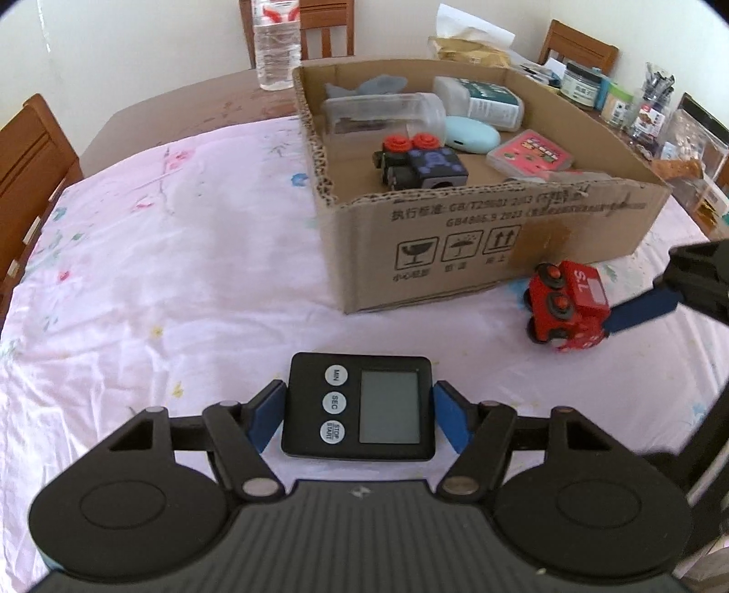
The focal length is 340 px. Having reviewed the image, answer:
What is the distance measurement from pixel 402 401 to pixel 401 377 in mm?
12

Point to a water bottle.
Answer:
(275, 44)

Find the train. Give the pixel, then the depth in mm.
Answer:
[567,308], 154 mm

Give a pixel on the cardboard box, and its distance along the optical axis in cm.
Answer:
[455, 227], 14.4 cm

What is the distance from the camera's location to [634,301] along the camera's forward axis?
0.484ft

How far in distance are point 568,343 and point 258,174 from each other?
259mm

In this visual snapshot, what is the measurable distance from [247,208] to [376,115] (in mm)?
119

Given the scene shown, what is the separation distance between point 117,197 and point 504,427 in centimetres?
35.2

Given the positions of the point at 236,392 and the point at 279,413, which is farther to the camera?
the point at 236,392

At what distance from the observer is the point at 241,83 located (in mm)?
433

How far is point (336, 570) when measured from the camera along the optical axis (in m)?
0.039

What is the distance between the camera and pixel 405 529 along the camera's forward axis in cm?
4.7

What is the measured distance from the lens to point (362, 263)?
0.489 ft

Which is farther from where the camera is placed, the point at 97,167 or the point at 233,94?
the point at 233,94

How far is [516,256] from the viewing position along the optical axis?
175 millimetres

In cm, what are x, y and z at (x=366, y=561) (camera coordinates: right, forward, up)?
(0.1, 4.0, -3.8)

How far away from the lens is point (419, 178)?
19.4 cm

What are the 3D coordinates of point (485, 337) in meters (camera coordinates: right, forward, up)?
(0.068, 0.178, -0.017)

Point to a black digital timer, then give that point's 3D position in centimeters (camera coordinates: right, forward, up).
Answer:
[358,408], at (-0.1, 14.5, -4.5)

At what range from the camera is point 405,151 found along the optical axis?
8.09 inches

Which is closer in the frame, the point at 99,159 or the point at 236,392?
the point at 236,392
